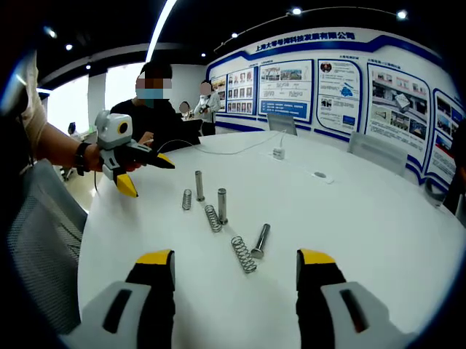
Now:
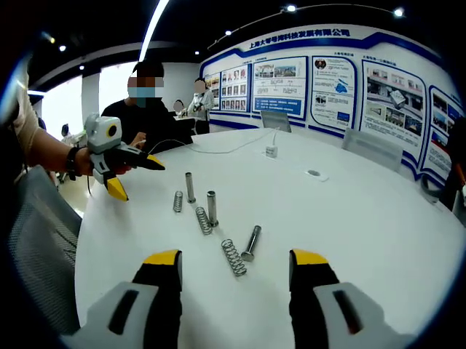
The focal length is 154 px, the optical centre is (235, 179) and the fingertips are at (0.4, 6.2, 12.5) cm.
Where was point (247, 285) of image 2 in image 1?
[255, 282]
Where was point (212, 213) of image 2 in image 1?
[222, 211]
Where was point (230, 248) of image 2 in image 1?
[240, 245]
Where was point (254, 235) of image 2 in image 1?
[263, 233]
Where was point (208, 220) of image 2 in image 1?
[218, 218]
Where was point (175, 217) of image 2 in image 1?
[183, 214]
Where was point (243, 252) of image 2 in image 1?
[253, 249]
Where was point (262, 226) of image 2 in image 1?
[271, 224]
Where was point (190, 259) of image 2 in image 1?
[197, 256]
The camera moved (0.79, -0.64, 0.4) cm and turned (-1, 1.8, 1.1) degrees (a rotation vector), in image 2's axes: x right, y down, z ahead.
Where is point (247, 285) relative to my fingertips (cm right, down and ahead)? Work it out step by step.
In image 1: (255, 282)
Lens distortion: too large to triangulate
Depth by eye ≈ 14.3 cm
Right of the camera ≈ 1.4 cm
Down from the camera ≈ 11.8 cm
From the fingertips = (right, down, depth) - fingertips = (1.4, 11.8, 14.3) - (0.4, 6.2, 12.5) = (1.0, 5.6, 1.8) cm
Between the fingers? no
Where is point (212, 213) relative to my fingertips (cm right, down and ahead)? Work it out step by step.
In image 1: (222, 211)
Lens distortion: small
Corrected for the turn = (222, 211) rotated by (1, -1.8, -1.1) degrees = (218, 209)
Disparity in x = 218 - 212 = 6 px, too small to triangulate
Depth by eye ≈ 22.0 cm
Right of the camera = (x - centre x) · depth / focal length = (212 - 235) · 22.0 / 154 = -3.3 cm
Down from the camera = (y - centre y) · depth / focal length = (213 - 179) · 22.0 / 154 = 4.9 cm
From the fingertips = (right, down, depth) - fingertips = (-3.3, 4.9, 22.0) - (0.4, 6.2, 12.5) = (-3.7, -1.3, 9.5) cm
Between the fingers? no
